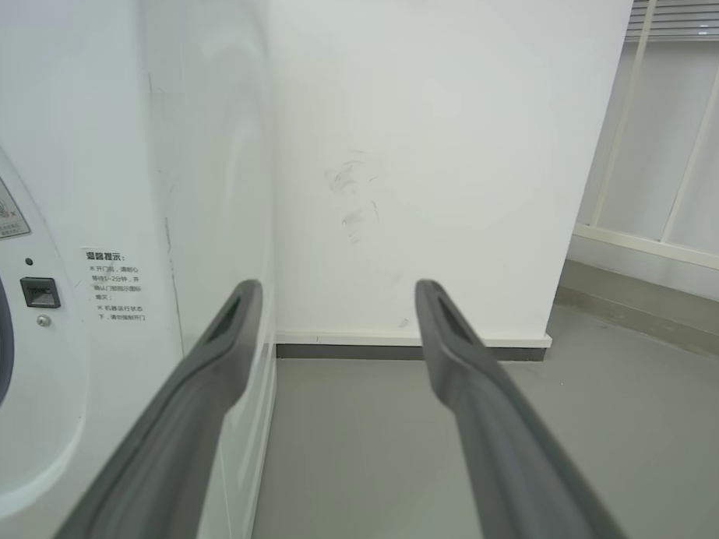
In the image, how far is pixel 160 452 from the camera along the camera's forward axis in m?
0.06

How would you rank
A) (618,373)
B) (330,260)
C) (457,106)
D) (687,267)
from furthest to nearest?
(687,267), (618,373), (330,260), (457,106)

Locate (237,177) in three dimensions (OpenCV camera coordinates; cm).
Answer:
(-13.2, -9.9, 40.7)

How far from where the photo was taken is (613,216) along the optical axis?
1362 millimetres

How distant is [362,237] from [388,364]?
0.35 meters

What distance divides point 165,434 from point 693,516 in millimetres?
927

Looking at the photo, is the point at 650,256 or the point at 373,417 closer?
the point at 373,417

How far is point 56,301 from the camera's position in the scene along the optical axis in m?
0.25

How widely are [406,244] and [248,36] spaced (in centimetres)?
56.7

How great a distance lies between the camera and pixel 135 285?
0.752 feet

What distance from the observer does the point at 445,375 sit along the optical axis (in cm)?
8.8

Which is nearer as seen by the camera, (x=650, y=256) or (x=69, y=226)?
(x=69, y=226)

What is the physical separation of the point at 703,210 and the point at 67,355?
162.9cm

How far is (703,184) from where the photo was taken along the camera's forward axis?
121.1 cm

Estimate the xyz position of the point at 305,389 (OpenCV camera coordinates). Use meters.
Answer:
(-0.128, 0.283, 0.901)

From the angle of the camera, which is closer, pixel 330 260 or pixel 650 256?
pixel 330 260

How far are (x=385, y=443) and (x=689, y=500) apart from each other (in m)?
0.54

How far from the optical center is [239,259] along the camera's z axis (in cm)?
43.1

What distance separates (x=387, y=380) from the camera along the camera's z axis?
0.94 metres

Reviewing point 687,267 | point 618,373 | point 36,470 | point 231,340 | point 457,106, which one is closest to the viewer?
point 231,340

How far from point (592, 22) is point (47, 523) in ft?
3.64

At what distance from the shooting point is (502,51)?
2.514 ft

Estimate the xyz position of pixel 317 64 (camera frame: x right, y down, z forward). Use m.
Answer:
(-0.084, -0.410, 0.758)
